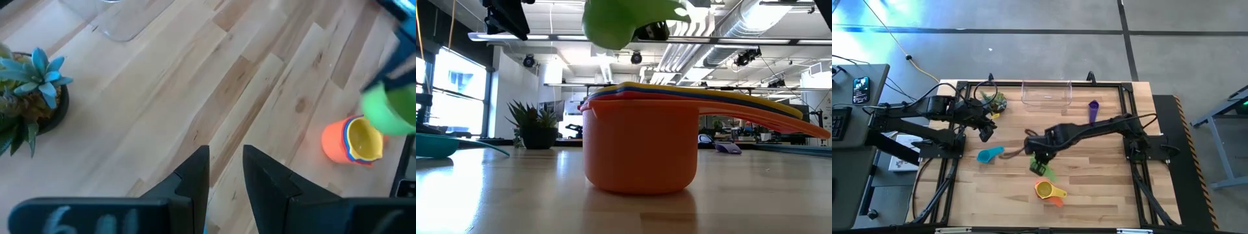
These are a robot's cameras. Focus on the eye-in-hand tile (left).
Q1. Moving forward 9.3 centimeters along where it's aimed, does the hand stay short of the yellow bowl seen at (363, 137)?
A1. yep

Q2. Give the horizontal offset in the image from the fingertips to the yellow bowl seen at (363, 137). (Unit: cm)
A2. right by 25.2 centimeters

